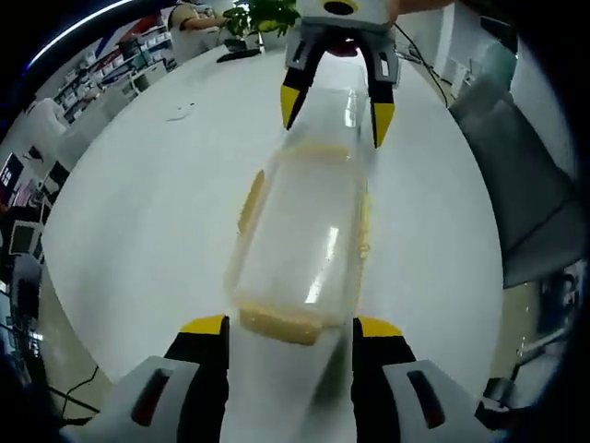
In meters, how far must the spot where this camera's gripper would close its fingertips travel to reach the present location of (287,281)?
0.04

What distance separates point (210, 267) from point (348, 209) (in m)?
0.14

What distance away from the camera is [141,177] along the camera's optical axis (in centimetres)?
23.6

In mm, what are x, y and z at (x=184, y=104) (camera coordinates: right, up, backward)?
(-250, 287, -336)

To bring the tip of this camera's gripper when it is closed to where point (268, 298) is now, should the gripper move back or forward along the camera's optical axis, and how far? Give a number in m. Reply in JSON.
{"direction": "forward", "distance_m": 0.030}

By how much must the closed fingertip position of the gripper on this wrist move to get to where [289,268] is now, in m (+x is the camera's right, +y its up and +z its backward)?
(0.000, 0.017, -0.040)

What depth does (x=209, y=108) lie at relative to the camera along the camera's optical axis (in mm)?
303

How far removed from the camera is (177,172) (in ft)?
0.75

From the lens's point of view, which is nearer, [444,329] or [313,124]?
[444,329]

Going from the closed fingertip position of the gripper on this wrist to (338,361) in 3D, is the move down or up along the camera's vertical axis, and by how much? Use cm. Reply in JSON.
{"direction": "down", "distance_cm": 5.7}

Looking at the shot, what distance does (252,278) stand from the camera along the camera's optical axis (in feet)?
0.53

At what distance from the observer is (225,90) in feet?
1.11

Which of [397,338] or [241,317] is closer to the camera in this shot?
[397,338]

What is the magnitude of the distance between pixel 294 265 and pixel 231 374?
114mm

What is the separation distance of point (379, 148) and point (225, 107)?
0.28m

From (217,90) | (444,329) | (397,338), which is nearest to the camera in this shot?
(397,338)

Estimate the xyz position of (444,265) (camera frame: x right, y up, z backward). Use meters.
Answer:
(0.156, -0.038, -0.153)

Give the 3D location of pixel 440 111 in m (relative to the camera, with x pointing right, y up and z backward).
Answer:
(0.335, 0.265, -0.284)

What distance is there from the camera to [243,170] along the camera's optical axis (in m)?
0.22

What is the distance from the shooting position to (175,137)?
270 mm

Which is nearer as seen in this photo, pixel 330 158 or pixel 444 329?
pixel 444 329

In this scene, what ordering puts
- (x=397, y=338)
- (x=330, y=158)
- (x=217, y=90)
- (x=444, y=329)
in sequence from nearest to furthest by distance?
(x=397, y=338)
(x=444, y=329)
(x=330, y=158)
(x=217, y=90)

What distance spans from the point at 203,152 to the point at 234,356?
25.1 centimetres

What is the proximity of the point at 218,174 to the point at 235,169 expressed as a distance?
2.1 centimetres

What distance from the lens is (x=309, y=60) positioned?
13.6 centimetres

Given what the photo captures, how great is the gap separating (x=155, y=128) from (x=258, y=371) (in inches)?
18.25

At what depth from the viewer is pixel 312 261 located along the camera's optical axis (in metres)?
0.17
